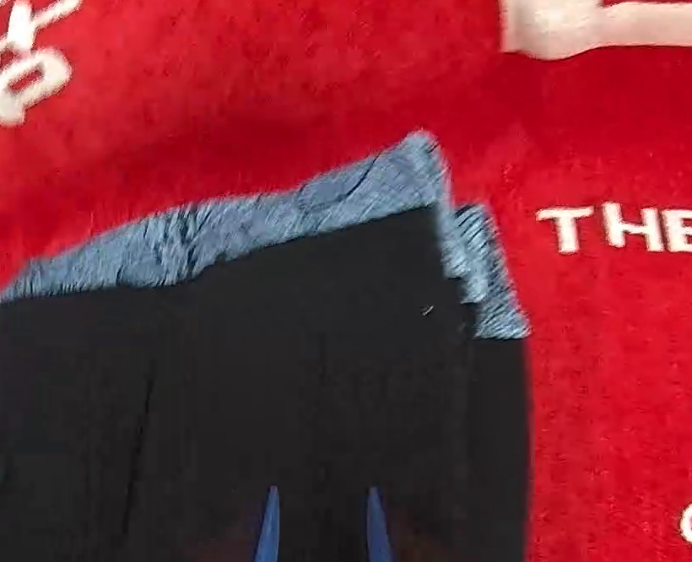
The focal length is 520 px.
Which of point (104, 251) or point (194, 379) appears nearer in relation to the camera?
point (194, 379)

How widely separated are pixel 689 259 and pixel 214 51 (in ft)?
0.796

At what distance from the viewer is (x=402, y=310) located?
6.00 inches

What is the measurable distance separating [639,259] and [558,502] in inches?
4.70

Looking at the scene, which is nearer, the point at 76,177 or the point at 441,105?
the point at 441,105

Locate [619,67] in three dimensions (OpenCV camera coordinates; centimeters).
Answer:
(12.8, -10.6, 20.9)

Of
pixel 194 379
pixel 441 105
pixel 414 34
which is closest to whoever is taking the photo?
pixel 194 379

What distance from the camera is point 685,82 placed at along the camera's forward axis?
0.675ft

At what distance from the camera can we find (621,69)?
209 millimetres

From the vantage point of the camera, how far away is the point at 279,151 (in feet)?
0.959

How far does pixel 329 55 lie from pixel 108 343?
0.519 feet

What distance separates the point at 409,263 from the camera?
15.8cm

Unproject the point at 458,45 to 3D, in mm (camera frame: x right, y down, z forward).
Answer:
(50, -106, 212)

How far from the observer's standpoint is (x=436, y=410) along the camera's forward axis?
0.447ft

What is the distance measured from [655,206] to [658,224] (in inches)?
0.44

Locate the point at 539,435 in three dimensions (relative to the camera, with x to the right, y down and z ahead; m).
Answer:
(0.080, 0.060, 0.197)

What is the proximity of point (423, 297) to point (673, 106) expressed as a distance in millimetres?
189

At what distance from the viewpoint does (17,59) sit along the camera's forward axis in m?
0.222

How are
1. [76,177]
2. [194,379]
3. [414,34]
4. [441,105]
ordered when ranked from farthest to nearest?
[76,177]
[441,105]
[414,34]
[194,379]

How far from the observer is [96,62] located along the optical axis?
227 millimetres

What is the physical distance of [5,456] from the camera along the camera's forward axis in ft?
0.610

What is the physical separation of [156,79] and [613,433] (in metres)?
0.265

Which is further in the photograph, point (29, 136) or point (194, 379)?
point (29, 136)
